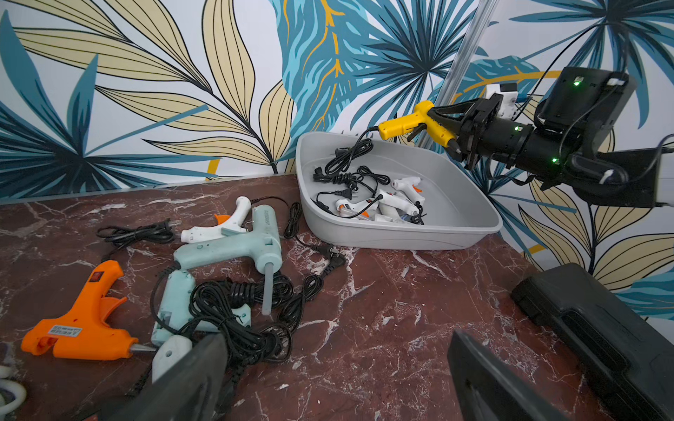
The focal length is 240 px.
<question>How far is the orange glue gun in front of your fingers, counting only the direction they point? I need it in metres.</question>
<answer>0.111 m</answer>
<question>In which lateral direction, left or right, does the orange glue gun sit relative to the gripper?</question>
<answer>left</answer>
